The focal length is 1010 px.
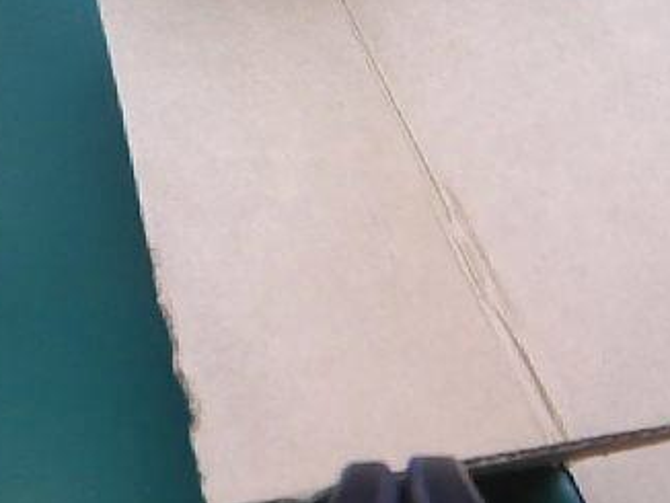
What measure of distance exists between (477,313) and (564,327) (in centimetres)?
2.7

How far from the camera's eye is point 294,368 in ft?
0.893

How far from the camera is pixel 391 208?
1.100 feet

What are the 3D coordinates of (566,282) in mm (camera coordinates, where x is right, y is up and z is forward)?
(71, -9, 307)

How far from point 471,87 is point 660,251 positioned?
10.3 cm

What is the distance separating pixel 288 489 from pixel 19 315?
15.4 cm

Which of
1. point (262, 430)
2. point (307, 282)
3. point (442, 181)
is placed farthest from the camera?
point (442, 181)

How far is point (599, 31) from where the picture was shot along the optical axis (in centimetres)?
37.5

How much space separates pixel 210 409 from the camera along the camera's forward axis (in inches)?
10.04

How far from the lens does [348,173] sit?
343mm

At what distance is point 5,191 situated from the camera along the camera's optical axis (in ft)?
1.319

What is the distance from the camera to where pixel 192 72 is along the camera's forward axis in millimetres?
359

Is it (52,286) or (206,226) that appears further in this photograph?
(52,286)

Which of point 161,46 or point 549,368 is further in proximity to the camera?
point 161,46

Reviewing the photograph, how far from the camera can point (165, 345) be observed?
33.2 cm

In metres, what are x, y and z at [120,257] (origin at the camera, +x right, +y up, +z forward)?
(-0.075, -0.002, 0.363)

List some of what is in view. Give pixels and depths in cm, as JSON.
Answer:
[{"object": "box", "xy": [562, 134], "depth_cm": 34.6}]

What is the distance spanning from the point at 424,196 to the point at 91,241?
122mm
